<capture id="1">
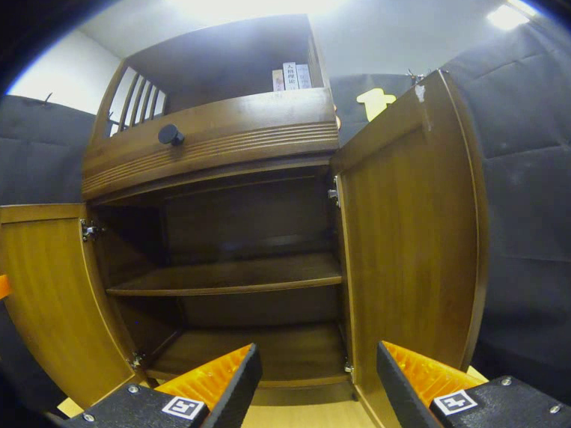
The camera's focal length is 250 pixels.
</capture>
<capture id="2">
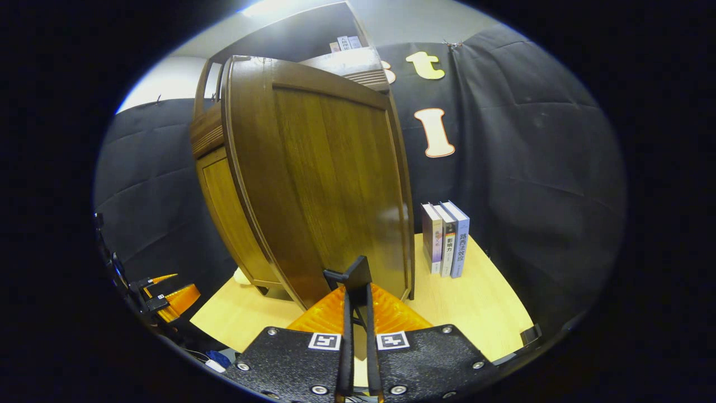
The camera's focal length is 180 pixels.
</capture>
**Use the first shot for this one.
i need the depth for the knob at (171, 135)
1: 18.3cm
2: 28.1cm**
1

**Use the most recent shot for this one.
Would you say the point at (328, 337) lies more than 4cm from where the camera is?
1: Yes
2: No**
1

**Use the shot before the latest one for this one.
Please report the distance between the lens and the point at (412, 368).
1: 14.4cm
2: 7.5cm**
2

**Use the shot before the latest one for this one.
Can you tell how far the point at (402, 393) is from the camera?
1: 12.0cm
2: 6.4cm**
2

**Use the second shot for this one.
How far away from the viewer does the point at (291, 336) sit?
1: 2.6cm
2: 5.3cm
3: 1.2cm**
2

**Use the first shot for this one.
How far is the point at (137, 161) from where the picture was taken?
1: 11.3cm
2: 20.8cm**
2

